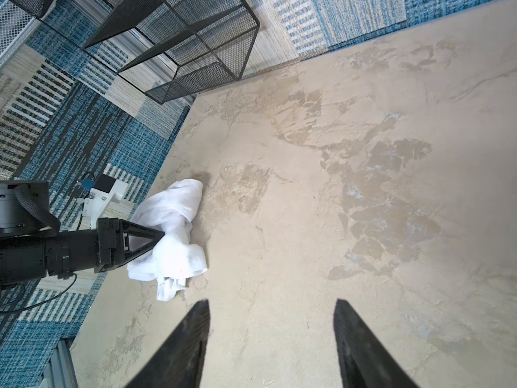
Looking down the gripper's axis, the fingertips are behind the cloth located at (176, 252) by 23.2cm.
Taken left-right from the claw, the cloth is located 15.6cm left.
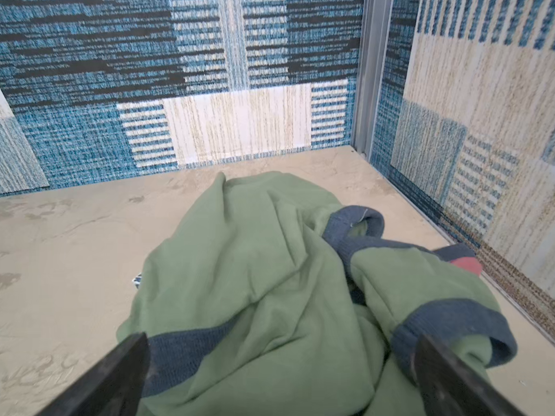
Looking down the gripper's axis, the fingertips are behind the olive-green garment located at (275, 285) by 5.0cm.
